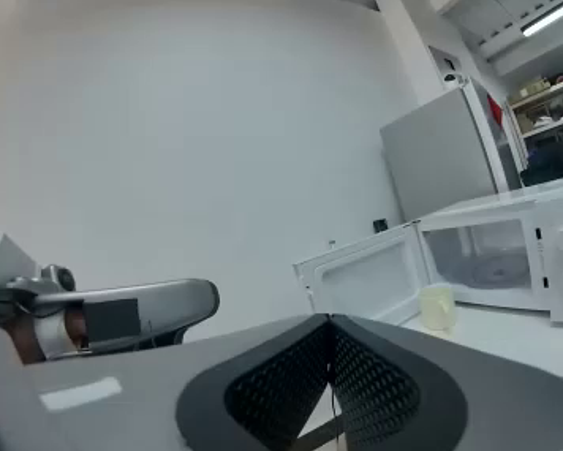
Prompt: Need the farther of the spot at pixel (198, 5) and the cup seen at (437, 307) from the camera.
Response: spot at pixel (198, 5)

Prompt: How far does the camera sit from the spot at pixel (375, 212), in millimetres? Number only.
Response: 1155

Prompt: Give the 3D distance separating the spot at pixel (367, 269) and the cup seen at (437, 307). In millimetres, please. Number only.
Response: 181

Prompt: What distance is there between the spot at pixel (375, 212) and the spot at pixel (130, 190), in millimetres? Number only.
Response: 1106

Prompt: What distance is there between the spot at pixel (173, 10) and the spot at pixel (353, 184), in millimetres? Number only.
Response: 1374

